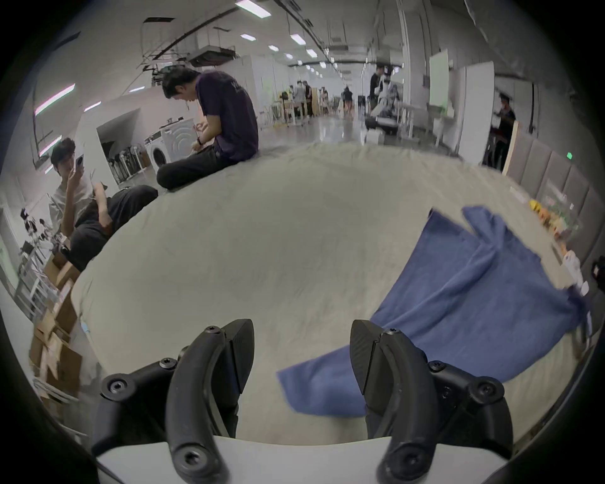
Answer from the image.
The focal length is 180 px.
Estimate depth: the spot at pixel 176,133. Around 1.60 meters.
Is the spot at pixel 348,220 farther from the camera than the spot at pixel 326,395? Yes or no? yes
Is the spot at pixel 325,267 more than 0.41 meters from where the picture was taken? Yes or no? no
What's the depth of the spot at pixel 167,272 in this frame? The camera is 0.30 meters from the spot at pixel 167,272.
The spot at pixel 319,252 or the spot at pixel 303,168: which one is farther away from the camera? The spot at pixel 303,168 is the more distant one.
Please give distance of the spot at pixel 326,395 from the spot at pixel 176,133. It comes to 2.64 meters.
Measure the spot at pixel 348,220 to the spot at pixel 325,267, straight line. The distance is about 0.13 meters.
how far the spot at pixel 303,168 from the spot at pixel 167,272 About 0.53 meters.
